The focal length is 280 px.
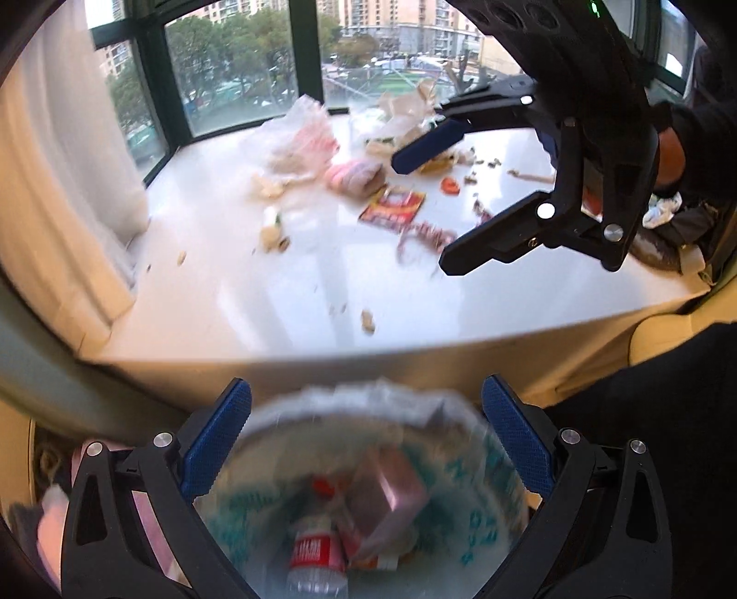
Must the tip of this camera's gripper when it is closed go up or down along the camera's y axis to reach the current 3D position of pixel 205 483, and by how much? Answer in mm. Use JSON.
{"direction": "down", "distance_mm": 23}

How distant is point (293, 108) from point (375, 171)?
21.6 cm

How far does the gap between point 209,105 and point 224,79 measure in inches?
4.25

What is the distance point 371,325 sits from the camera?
1.104 ft

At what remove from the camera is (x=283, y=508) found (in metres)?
0.24

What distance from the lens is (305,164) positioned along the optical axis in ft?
1.66

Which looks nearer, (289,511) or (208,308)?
(289,511)

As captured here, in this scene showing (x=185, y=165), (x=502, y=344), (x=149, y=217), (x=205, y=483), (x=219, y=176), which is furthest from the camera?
(x=185, y=165)

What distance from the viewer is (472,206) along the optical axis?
0.47m

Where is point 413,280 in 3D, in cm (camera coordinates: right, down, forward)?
(6.3, -2.6, 37.5)

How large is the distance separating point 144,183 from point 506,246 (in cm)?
91.8

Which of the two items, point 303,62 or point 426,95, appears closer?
point 426,95

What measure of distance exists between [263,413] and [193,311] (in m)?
0.26

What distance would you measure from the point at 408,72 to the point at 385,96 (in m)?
0.23

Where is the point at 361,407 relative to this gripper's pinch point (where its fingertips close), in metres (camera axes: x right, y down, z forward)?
(-0.003, 0.037, 0.049)

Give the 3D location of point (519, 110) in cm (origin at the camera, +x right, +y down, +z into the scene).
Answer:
(8.9, -11.0, 11.9)

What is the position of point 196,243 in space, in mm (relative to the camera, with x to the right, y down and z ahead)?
(-305, -100, 435)

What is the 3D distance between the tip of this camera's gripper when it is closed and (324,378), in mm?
241

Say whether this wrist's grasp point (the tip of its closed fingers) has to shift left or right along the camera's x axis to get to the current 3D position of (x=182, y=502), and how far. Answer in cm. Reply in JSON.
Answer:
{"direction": "left", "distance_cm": 4.4}

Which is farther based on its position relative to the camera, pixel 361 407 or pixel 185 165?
pixel 185 165

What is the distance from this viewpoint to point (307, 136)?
48.1 centimetres

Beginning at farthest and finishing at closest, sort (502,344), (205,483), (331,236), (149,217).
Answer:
(149,217)
(331,236)
(502,344)
(205,483)

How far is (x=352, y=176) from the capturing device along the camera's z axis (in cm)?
46.2

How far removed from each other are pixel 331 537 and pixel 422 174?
62.5 cm

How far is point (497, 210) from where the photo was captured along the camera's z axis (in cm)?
46.7

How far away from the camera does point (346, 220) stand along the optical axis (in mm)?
448

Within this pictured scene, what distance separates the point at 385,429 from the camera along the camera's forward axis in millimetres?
177
